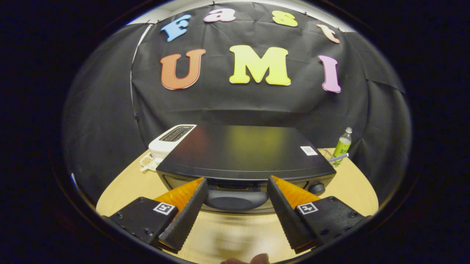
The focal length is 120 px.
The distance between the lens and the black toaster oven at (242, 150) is 22.7 cm.
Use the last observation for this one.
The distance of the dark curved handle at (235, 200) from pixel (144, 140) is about 84.8 cm.
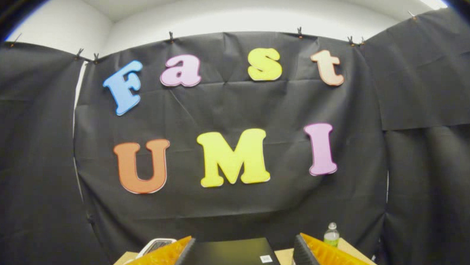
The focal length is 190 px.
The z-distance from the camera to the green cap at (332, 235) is 50.1 cm.
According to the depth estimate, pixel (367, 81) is 90.8 cm from the camera.
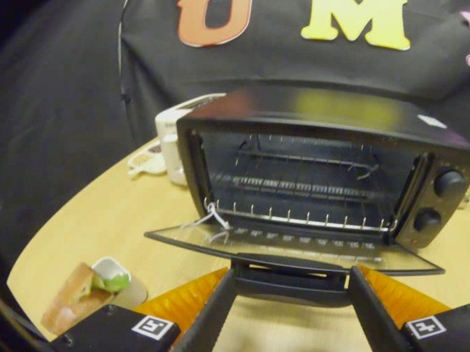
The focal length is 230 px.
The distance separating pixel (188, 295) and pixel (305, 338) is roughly 17.8 cm.
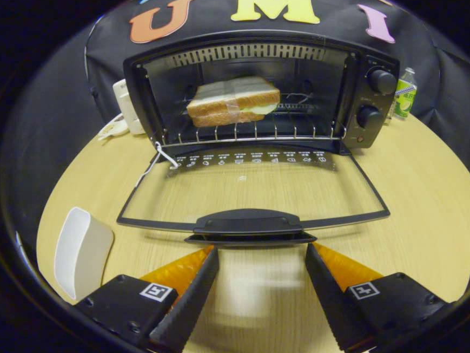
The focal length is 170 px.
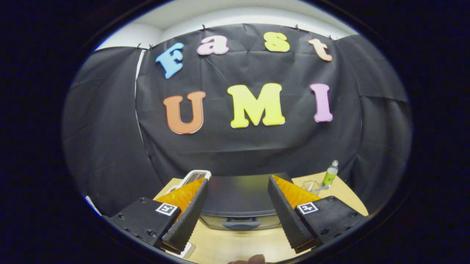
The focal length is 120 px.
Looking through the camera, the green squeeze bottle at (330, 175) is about 38.0 cm away.
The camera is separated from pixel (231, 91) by 66.6 cm.
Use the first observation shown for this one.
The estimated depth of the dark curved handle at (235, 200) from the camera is 12.5 cm.
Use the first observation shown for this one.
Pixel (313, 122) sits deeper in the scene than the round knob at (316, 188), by 44.7 cm.
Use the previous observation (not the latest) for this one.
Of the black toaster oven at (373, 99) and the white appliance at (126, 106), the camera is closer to the black toaster oven.
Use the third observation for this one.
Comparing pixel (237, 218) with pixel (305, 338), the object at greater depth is pixel (237, 218).
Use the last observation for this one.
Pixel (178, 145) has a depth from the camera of 71.0 cm.
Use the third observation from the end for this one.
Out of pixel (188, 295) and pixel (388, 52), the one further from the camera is pixel (388, 52).
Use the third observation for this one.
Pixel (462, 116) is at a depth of 40.6 cm.
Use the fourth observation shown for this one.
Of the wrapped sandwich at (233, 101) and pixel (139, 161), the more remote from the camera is pixel (139, 161).
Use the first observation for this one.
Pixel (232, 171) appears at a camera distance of 17.0 cm.
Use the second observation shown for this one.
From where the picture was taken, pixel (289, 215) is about 80.6 cm away.
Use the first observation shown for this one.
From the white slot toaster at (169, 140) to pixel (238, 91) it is 42.7 cm.
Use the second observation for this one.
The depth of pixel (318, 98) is 91.2 cm.
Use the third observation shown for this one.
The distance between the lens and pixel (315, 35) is 50.1 cm.
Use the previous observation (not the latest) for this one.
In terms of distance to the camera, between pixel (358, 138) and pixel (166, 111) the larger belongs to pixel (166, 111).
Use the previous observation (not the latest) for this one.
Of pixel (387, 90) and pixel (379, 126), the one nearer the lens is pixel (387, 90).
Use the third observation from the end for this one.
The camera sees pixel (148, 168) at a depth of 55.9 cm.
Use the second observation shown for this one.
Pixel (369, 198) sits 78.5 cm from the camera.
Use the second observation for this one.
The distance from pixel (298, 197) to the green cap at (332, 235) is 31.9 cm.
